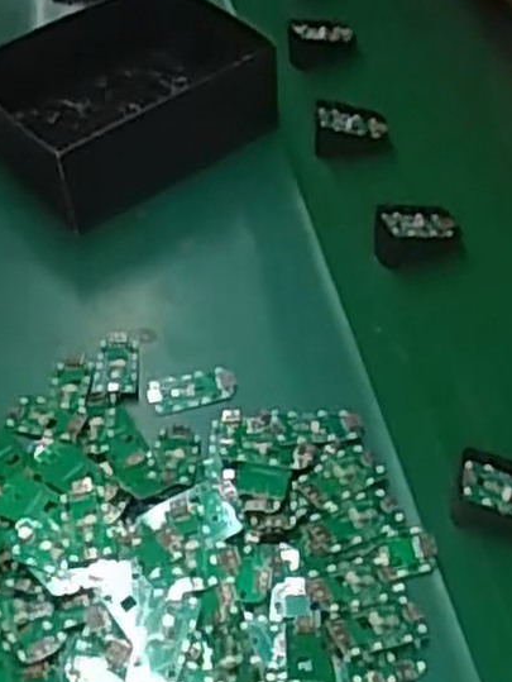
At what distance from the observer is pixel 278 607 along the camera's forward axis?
21.94 inches

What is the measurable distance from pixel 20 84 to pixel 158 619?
57.9 centimetres

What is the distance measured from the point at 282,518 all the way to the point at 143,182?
0.48 meters

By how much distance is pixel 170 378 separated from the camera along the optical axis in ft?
2.34

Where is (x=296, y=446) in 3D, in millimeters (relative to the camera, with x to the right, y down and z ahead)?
(28, 73, 655)

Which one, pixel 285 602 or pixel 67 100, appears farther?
pixel 67 100

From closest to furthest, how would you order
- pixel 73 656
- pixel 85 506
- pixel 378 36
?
1. pixel 73 656
2. pixel 85 506
3. pixel 378 36

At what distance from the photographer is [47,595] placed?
56.9cm

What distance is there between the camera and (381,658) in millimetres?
547

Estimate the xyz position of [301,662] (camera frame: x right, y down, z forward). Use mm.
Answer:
(26, 185, 536)

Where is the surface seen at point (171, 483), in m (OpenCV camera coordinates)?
(-0.057, 0.096, 0.624)

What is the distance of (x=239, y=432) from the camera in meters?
0.67

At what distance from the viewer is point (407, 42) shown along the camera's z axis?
125.2 centimetres

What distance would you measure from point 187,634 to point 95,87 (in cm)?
61.7

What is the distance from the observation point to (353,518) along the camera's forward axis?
61.2cm

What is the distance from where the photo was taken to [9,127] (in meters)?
0.90

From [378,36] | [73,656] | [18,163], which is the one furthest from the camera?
[378,36]

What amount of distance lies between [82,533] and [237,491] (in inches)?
4.14

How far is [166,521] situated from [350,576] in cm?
12.0

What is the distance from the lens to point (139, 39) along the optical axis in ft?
3.08

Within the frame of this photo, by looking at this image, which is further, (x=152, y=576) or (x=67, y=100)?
(x=67, y=100)

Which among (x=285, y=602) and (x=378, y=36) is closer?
(x=285, y=602)

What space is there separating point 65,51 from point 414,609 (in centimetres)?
64.1
